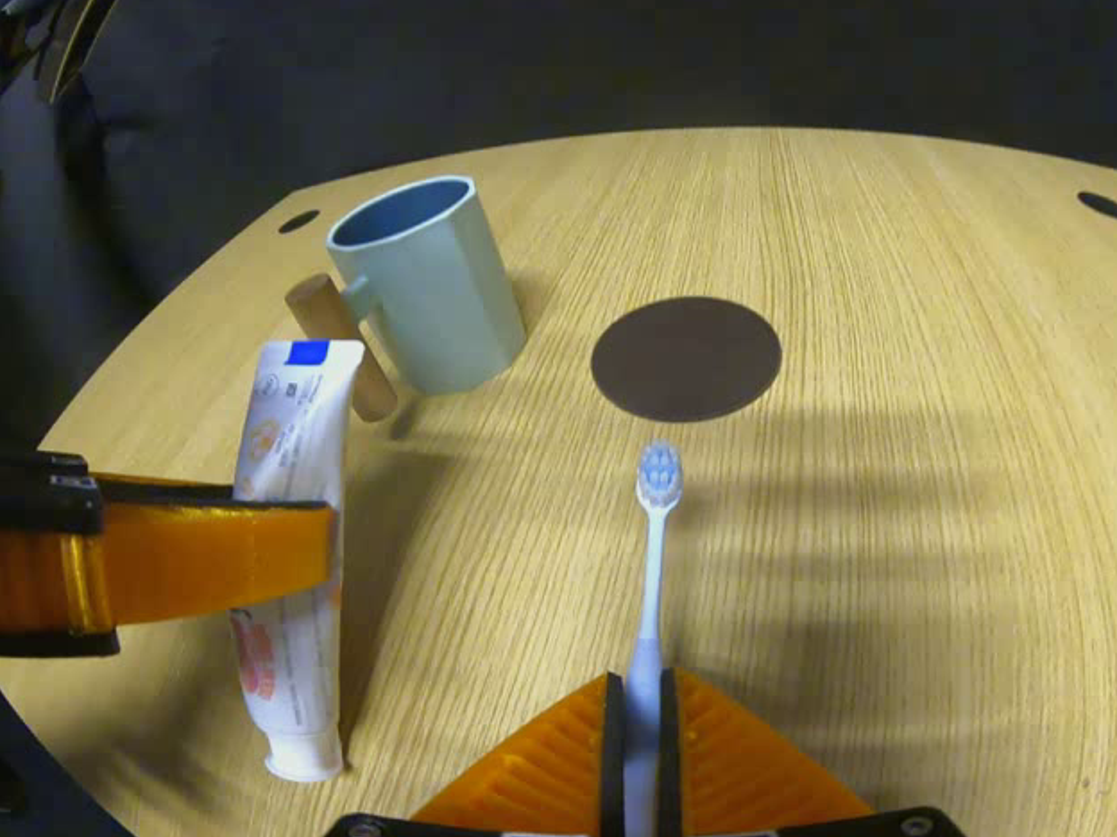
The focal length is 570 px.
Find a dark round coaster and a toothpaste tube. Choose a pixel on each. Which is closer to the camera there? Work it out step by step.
Dark round coaster: pixel (686, 355), depth ≈ 25.9 cm
Toothpaste tube: pixel (296, 417), depth ≈ 15.0 cm
Depths: 15.0 < 25.9
Answer: toothpaste tube
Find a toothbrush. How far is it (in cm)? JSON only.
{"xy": [663, 465], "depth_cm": 17.7}
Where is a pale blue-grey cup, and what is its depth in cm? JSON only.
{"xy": [416, 251], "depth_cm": 20.7}
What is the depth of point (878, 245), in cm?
30.5
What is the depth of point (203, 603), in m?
0.10
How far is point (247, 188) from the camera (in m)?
0.56
